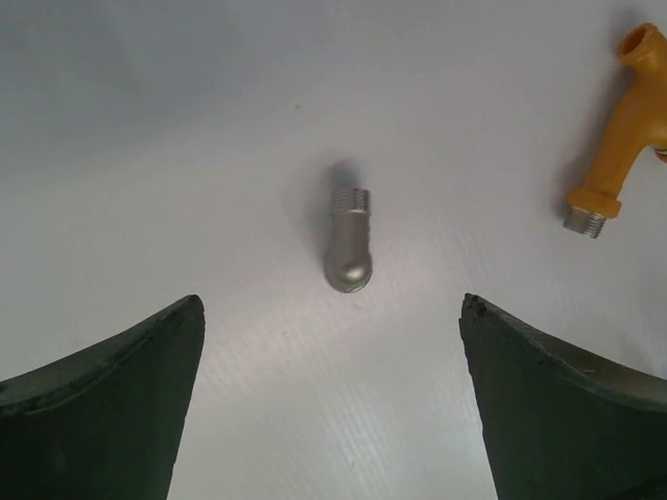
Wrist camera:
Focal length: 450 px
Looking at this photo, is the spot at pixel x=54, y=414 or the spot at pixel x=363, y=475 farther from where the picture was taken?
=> The spot at pixel x=363, y=475
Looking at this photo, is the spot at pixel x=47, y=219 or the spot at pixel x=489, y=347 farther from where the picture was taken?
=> The spot at pixel x=47, y=219
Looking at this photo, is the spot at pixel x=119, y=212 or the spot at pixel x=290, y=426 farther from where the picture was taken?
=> The spot at pixel x=290, y=426
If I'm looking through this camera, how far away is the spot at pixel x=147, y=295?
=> 8.8 inches
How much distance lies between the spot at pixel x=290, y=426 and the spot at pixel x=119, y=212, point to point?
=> 6.1 inches
